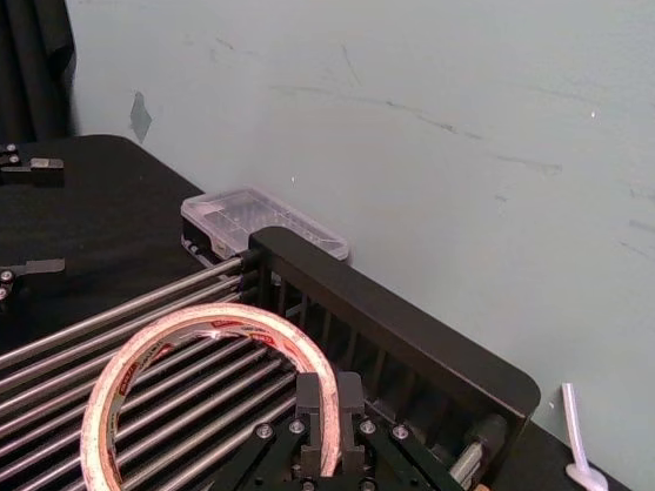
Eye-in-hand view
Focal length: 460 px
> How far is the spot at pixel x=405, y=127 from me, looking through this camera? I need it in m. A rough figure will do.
approximately 0.35 m
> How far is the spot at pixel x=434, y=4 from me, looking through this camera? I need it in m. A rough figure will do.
approximately 0.31 m
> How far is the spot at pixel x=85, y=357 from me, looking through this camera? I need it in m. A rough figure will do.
approximately 0.28 m
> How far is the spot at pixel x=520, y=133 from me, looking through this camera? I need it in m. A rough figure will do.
approximately 0.29 m
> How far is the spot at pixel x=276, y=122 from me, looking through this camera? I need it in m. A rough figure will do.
approximately 0.46 m
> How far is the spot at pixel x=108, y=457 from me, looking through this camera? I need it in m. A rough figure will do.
approximately 0.16 m
